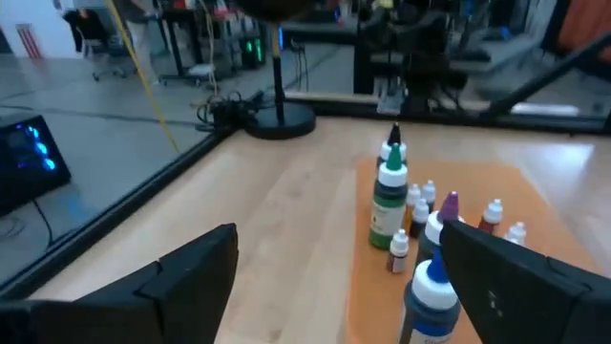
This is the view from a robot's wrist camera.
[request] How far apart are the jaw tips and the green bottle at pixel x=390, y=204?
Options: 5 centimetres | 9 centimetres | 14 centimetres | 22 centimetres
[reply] 22 centimetres
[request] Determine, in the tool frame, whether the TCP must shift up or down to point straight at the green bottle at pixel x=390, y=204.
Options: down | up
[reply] down
